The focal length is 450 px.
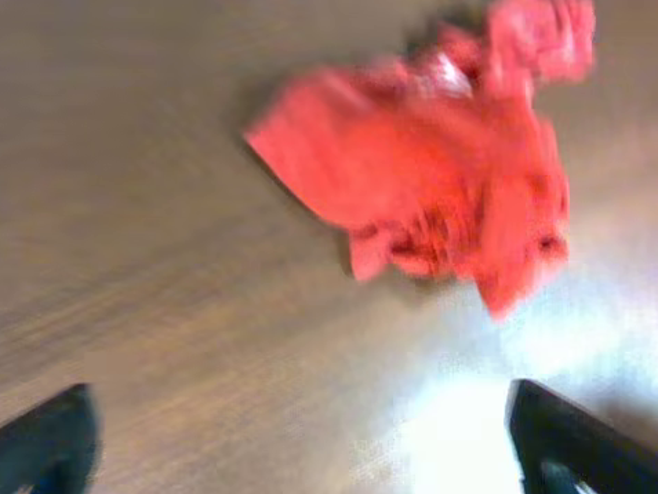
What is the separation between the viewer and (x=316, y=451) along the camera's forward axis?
329 millimetres

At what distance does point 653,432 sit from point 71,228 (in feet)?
1.729

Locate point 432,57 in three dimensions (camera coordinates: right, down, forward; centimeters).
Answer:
(9.1, -16.8, 40.1)

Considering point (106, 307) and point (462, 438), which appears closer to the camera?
point (106, 307)

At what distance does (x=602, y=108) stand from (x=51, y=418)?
1.768 feet

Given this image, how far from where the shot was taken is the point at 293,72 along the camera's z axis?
1.219 feet

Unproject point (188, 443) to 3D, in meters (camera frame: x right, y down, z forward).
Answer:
(-0.097, 0.136, 0.304)

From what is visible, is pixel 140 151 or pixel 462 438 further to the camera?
pixel 462 438

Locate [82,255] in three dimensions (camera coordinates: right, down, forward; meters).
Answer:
(-0.172, 0.006, 0.302)

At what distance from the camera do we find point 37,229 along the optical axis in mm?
296

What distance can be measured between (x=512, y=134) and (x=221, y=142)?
0.718 ft

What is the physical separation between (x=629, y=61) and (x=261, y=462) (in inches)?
21.24

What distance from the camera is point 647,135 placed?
0.481 metres

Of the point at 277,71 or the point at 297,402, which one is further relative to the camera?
the point at 277,71

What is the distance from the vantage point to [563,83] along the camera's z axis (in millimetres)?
457

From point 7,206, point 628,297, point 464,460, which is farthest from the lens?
point 628,297

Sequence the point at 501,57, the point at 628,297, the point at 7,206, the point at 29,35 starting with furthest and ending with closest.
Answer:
the point at 628,297, the point at 501,57, the point at 29,35, the point at 7,206

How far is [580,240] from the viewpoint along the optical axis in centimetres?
43.3

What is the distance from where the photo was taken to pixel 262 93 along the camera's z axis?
361 mm

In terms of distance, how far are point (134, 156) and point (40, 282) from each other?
10.9 centimetres

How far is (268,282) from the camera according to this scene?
33.8 cm

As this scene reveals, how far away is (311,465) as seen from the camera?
1.070 ft

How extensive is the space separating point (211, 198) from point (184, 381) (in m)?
0.135
